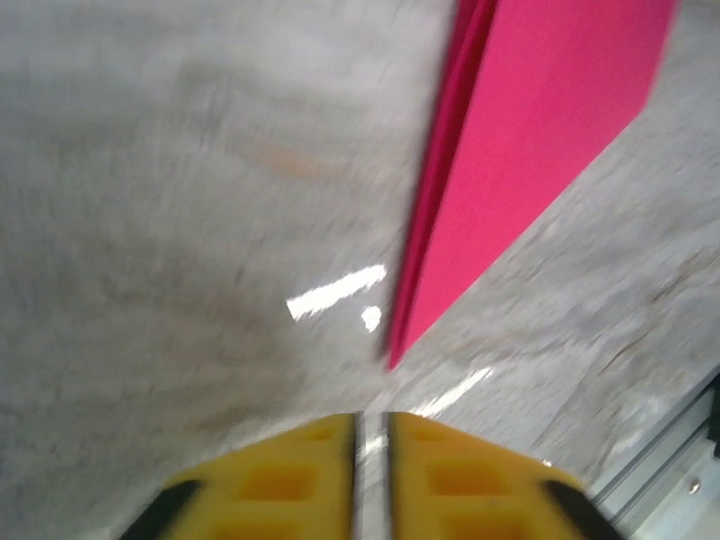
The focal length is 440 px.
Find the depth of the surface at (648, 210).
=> 6.9in
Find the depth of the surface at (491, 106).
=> 4.4in
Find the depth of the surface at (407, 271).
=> 4.5in
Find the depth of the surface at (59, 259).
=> 2.9in
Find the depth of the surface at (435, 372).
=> 5.1in
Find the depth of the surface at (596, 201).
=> 6.1in
